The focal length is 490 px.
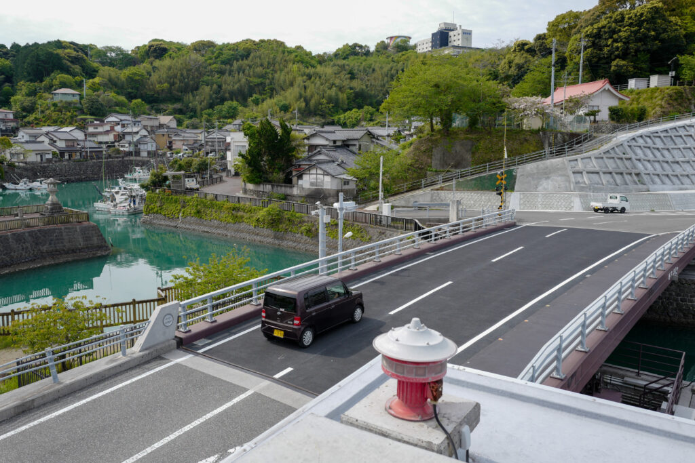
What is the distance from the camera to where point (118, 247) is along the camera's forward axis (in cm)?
4506

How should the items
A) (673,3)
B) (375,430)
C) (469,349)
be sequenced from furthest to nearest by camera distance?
1. (673,3)
2. (469,349)
3. (375,430)

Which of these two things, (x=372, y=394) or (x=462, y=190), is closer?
(x=372, y=394)

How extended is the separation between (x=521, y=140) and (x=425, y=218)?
63.3 feet

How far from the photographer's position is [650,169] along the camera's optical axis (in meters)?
47.5

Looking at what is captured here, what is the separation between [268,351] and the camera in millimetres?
11602

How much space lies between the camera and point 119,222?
57812 mm

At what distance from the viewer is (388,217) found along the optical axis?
35.3 meters

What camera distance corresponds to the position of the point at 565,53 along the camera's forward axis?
2899 inches

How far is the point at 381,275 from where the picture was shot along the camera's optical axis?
1805 centimetres

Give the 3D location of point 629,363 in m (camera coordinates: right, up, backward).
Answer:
(11.97, -5.59, -20.95)

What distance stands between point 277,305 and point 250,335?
136 cm

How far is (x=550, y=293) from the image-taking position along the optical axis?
1591 centimetres

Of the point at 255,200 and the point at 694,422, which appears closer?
the point at 694,422

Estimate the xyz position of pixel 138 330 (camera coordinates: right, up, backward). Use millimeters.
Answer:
(-5203, -2463, -12266)

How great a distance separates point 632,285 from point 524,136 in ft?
126

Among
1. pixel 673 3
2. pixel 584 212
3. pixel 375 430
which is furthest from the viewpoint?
pixel 673 3

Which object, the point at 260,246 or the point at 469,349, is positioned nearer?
the point at 469,349

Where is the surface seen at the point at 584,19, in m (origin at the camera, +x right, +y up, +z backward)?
(34.18, 30.69, -71.31)

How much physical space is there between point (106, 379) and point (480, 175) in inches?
1594

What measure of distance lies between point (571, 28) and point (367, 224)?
6334cm

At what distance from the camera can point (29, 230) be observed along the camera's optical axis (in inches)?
1448

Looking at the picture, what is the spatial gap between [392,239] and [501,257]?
16.7 ft
